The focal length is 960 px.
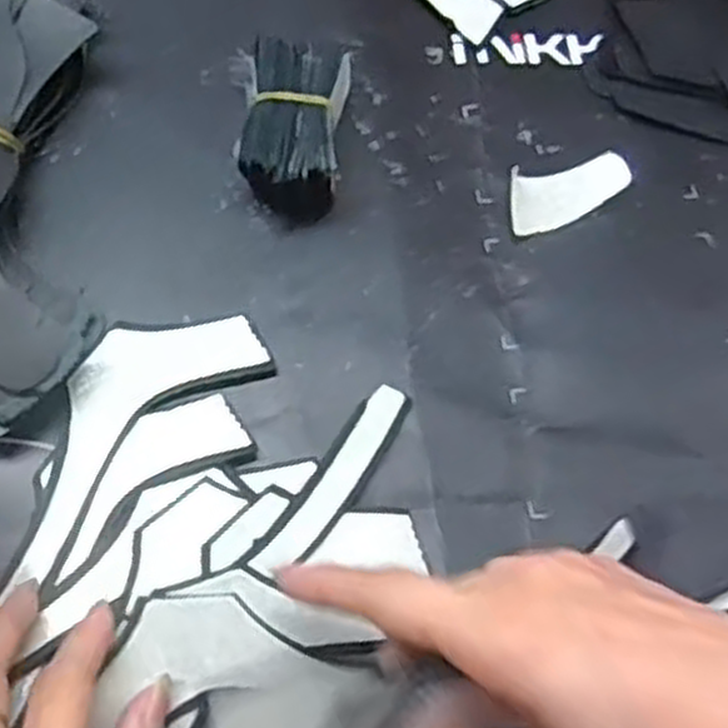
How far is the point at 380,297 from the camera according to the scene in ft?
1.308

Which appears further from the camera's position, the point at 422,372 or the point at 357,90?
the point at 357,90

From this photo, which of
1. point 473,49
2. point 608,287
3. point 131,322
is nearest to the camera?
point 131,322

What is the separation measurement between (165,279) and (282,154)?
0.071m

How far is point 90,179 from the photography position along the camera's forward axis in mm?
408

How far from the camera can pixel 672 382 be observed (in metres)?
0.408

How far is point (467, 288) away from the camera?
1.340ft

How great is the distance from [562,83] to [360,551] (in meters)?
0.250

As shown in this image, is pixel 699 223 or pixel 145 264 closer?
pixel 145 264

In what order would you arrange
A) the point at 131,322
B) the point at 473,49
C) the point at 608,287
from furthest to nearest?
the point at 473,49 → the point at 608,287 → the point at 131,322

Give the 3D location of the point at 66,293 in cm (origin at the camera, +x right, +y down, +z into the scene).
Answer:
(-12.0, -2.9, 37.5)

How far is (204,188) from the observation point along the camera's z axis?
0.413 metres

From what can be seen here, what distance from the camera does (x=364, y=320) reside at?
39.4 centimetres

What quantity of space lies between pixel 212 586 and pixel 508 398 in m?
0.140

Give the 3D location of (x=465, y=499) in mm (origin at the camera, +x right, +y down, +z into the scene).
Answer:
(38, 51, 373)

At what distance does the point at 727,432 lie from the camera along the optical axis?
403mm

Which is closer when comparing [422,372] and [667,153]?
[422,372]

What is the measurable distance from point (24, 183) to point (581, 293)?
243 millimetres

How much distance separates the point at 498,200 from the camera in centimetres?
42.7

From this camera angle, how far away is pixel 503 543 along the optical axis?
1.217 feet

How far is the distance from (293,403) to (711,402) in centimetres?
17.1

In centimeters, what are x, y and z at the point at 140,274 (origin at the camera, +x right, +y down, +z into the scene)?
(-9.3, -3.8, 39.2)

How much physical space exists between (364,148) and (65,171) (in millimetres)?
133
